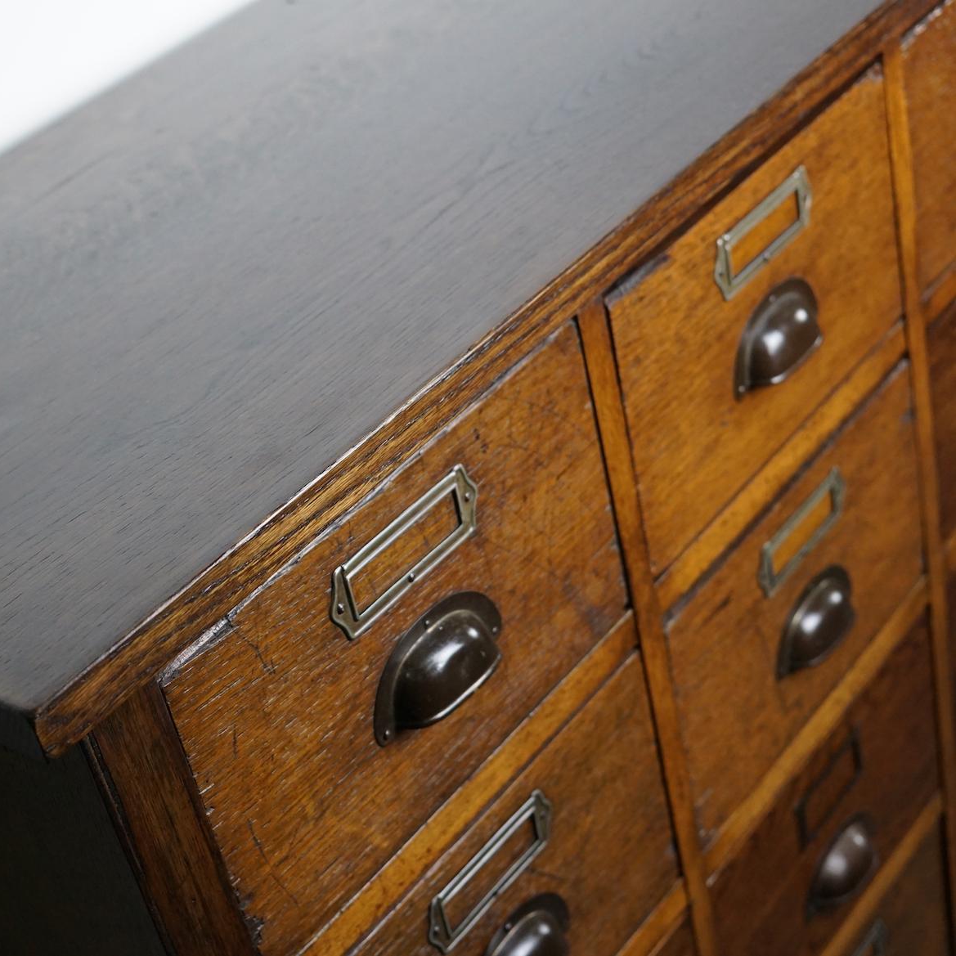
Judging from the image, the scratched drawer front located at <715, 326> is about 24.0 centimeters long.
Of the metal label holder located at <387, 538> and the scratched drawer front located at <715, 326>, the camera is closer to the metal label holder.
